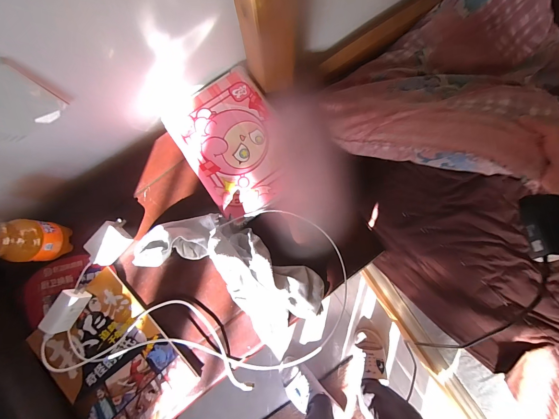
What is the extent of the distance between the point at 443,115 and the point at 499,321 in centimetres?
52.0

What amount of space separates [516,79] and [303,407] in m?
1.03

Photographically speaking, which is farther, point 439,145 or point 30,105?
point 30,105

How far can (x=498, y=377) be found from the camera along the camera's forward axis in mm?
627

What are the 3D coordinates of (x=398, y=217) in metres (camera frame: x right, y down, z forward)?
(0.292, 0.019, 0.688)

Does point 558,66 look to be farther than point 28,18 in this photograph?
Yes

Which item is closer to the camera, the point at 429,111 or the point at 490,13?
the point at 429,111

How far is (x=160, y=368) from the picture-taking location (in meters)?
0.43

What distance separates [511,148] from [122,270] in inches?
23.73

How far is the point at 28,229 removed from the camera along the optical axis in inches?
15.53

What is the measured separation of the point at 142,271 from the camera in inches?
18.37

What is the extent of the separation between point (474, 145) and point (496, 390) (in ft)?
1.95

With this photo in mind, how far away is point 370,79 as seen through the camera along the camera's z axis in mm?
599

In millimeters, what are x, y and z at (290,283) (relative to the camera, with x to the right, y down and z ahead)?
(16, 113, 425)

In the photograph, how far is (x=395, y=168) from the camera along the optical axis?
0.69 meters

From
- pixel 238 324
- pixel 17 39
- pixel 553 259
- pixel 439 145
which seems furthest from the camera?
pixel 17 39

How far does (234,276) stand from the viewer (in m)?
0.43

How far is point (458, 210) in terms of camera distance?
0.68m

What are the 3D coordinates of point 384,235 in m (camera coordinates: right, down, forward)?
(0.258, 0.063, 0.686)

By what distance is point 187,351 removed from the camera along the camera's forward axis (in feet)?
1.46

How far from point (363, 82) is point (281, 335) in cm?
83.1

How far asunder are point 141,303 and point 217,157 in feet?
0.89

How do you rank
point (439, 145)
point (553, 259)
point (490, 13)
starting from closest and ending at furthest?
point (553, 259)
point (439, 145)
point (490, 13)
